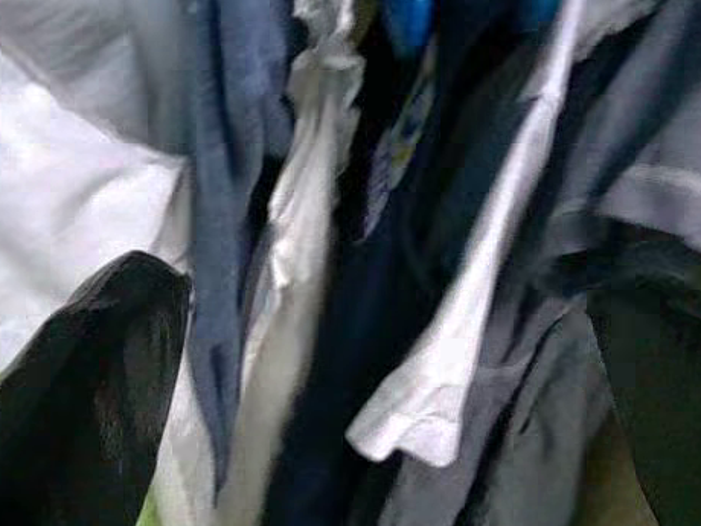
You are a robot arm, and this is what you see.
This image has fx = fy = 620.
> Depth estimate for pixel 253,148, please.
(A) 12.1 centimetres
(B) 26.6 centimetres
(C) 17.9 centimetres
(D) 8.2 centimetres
B
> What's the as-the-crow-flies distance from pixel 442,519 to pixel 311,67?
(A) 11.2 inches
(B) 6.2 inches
A
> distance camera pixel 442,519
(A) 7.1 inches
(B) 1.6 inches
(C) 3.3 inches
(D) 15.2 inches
D
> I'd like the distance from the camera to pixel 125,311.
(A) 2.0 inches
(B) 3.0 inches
B
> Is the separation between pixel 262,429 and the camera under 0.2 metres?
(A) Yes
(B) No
B
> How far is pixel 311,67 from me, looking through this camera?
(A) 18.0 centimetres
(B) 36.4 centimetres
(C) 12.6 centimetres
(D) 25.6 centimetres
D
